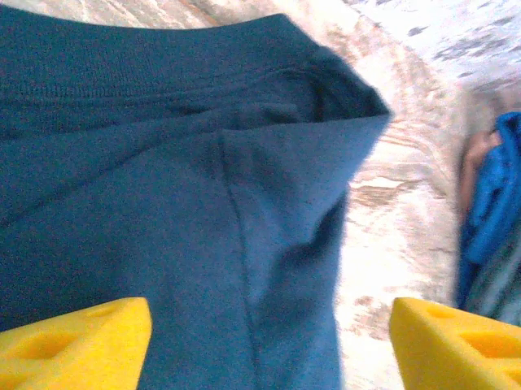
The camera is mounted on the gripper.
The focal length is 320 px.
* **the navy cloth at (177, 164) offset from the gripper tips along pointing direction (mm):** 39
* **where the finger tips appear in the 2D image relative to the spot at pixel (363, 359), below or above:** above
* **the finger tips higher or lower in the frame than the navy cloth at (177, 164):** lower
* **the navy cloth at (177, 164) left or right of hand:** left
